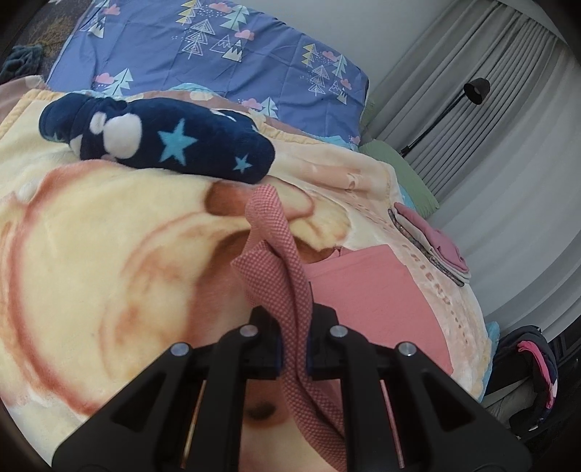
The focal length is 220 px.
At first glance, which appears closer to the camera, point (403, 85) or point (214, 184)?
point (214, 184)

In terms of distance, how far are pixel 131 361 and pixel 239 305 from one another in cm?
10.5

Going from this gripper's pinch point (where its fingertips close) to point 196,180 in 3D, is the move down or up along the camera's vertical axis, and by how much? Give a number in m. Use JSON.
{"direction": "up", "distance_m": 0.097}

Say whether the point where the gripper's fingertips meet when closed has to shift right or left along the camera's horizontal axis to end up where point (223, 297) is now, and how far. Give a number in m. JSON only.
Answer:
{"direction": "left", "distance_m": 0.057}

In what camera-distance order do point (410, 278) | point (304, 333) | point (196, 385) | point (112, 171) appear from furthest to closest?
point (410, 278) > point (112, 171) > point (304, 333) > point (196, 385)

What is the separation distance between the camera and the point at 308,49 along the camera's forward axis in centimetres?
80.4

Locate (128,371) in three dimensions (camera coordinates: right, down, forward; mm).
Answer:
(-112, 98, 96)

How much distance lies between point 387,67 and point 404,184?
99.9 centimetres

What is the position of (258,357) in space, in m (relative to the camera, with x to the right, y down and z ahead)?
(-0.011, 0.045, 0.067)

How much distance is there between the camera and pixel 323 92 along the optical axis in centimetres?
93.9

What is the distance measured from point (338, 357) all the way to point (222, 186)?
0.835 feet

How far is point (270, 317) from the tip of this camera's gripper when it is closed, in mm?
44

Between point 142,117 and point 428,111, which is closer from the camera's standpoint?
point 142,117

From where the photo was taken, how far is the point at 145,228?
17.4 centimetres

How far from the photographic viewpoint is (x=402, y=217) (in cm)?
63.5

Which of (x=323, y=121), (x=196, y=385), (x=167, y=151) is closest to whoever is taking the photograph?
(x=196, y=385)

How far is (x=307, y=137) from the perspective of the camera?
0.649 metres

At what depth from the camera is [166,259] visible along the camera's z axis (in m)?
0.170

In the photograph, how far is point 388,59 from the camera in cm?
112.0

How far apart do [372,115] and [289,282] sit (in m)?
1.577

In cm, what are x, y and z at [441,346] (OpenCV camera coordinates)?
(24.9, 19.4, 26.2)

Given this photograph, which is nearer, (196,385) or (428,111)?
(196,385)

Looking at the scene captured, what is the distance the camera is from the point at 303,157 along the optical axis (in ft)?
1.835

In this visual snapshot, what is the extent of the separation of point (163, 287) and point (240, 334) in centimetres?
12.1

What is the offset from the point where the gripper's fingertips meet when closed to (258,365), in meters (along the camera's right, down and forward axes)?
(-0.011, 0.011, -0.067)

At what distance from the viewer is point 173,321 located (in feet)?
0.475

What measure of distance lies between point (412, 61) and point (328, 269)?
1690mm
